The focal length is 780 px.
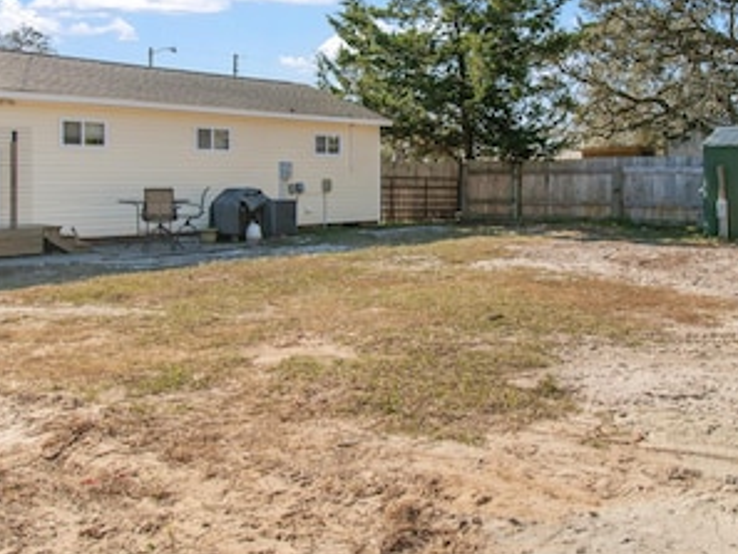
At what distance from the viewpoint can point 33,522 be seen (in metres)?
3.25

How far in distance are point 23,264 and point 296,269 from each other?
13.8ft

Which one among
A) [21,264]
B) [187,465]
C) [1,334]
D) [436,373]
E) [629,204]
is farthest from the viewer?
[629,204]

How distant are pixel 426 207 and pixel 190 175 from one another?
721cm

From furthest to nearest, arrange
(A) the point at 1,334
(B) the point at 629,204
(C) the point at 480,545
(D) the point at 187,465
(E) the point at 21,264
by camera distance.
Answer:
1. (B) the point at 629,204
2. (E) the point at 21,264
3. (A) the point at 1,334
4. (D) the point at 187,465
5. (C) the point at 480,545

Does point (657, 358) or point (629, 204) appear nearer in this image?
point (657, 358)

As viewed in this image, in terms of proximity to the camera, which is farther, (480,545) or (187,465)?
(187,465)

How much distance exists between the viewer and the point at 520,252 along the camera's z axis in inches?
495

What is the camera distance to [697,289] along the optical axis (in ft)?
28.7

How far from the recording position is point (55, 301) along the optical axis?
848 centimetres

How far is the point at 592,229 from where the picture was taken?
16.7m

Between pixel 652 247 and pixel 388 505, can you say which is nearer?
pixel 388 505

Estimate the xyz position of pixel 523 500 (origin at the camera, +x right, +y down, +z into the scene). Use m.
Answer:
(0.63, 0.89, 3.29)

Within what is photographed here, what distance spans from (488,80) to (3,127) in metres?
10.9

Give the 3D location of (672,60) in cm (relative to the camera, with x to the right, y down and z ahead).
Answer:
(891, -635, 2194)

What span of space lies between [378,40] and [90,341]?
15213 millimetres

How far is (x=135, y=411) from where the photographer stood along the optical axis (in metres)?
4.60

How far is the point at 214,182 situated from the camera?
16.2 m

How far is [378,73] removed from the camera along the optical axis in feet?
66.2

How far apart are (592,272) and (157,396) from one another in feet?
22.5

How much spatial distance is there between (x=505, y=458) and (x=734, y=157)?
12.8 metres

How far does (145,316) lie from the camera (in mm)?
7519

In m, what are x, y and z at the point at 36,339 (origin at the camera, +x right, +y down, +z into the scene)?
(-2.67, 0.47, 6.62)
